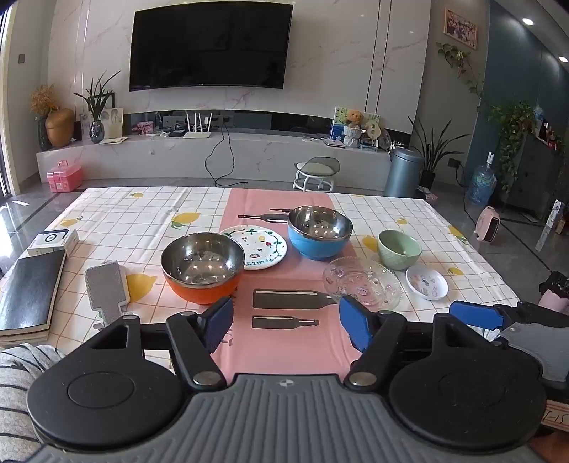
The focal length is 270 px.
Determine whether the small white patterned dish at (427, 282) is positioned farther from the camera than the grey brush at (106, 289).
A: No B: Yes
B
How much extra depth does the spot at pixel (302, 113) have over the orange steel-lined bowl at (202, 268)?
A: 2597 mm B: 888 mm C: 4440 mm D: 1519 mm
D
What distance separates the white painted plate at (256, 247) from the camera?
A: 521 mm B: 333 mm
A
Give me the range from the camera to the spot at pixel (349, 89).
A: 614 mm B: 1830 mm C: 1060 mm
B
